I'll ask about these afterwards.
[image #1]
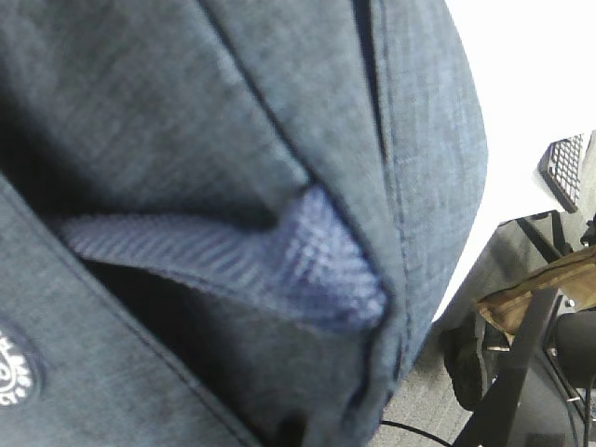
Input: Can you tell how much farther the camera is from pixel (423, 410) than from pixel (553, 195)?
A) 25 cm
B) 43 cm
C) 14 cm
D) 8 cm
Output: B) 43 cm
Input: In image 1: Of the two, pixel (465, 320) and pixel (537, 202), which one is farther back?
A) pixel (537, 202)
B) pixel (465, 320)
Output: B) pixel (465, 320)
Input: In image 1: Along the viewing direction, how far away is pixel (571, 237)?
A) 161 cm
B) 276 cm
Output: A) 161 cm
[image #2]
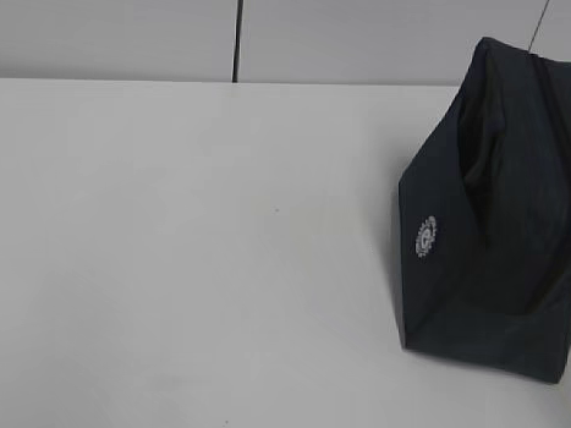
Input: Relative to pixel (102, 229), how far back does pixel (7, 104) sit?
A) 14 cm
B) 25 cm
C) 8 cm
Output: A) 14 cm
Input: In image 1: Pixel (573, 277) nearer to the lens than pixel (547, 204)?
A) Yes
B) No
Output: B) No
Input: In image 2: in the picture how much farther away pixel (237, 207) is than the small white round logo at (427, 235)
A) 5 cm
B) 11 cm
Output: B) 11 cm
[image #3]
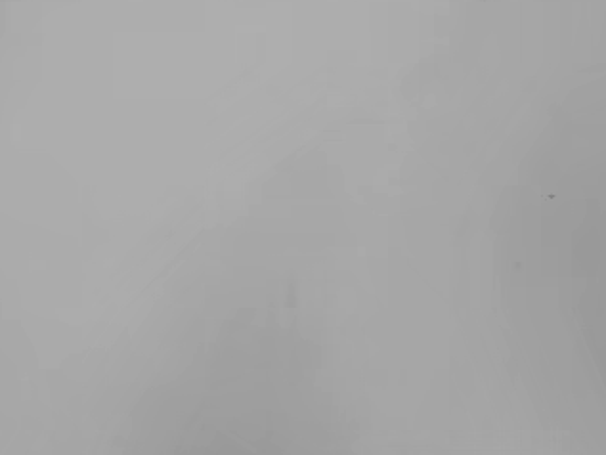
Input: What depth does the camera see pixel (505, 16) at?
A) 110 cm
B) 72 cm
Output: B) 72 cm
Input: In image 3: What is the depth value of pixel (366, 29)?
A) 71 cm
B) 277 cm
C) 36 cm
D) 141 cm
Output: A) 71 cm
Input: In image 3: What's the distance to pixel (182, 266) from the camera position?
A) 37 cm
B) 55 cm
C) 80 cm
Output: B) 55 cm
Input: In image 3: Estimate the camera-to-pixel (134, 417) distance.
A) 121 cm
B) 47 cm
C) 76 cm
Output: B) 47 cm
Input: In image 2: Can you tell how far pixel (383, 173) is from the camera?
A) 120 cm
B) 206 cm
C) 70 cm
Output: C) 70 cm
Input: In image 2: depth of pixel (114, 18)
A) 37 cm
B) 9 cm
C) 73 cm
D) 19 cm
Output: C) 73 cm
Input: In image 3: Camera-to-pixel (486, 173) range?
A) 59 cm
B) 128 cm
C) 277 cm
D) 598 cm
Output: A) 59 cm
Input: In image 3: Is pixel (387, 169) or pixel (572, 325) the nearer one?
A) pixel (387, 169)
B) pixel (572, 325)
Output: B) pixel (572, 325)
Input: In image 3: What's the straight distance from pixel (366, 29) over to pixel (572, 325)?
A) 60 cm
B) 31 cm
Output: B) 31 cm
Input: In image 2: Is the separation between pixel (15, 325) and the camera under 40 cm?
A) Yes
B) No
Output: B) No
